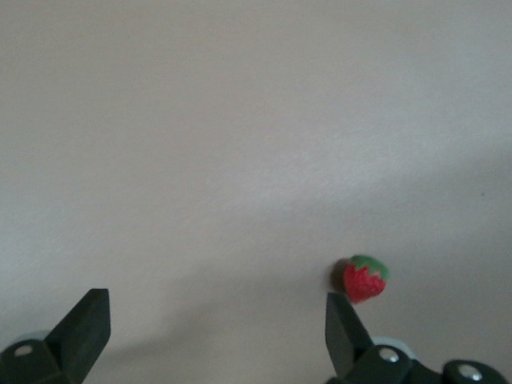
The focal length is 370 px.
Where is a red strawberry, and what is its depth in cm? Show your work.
Location: (366, 275)
Edges: (343, 279), (387, 279)
Span in pixels = 387 - 343 = 44 px
True span ~ 3.0 cm
Distance = focal length * true span / span in pixels = 370 * 3.0 / 44 = 25.2 cm
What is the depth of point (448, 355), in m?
0.28
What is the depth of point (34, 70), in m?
0.27
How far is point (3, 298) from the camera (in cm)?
23.8
